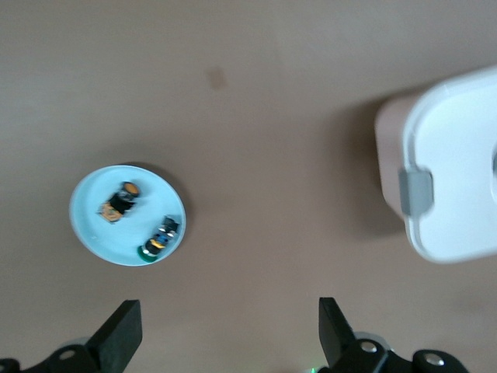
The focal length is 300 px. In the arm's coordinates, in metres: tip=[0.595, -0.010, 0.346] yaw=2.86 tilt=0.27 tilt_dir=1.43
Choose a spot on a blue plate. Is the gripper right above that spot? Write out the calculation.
Blue plate: at (114, 242)
Where the gripper would land: (235, 154)
Error right in the image ≈ -0.222 m
Error up in the image ≈ -0.154 m
Image right, in the arm's axes = (cos(yaw), sin(yaw)) = (cos(2.86), sin(2.86)) = (-0.961, 0.278)
Image up, in the arm's axes = (-sin(yaw), cos(yaw)) = (-0.278, -0.961)
Move = error right * image right + error up * image up = -0.222 * (-0.961, 0.278) + (-0.154) * (-0.278, -0.961) = (0.256, 0.086) m
New position = tip + move = (0.595, -0.010) + (0.256, 0.086) = (0.851, 0.076) m
Length of the move = sqrt(0.256^2 + 0.086^2) = 0.270 m
Lined up (within 0.02 m)? 0.270 >= 0.02, so no
